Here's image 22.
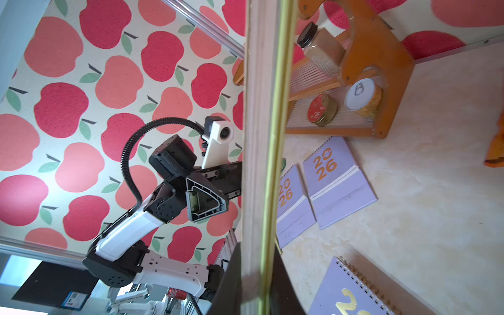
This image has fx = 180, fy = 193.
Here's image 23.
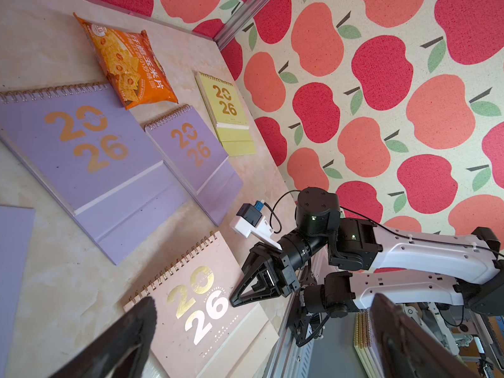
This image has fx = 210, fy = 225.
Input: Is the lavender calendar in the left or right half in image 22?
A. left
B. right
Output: B
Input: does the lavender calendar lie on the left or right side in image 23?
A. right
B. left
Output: B
